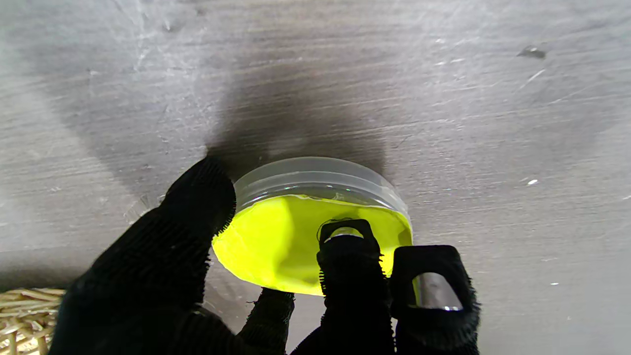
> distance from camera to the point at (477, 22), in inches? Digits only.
2.6
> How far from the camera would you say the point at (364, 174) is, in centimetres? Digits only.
9.5
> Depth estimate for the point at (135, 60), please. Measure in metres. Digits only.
0.073
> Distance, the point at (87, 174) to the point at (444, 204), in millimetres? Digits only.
150
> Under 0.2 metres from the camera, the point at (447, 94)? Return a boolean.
True
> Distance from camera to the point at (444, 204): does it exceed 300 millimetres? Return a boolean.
False
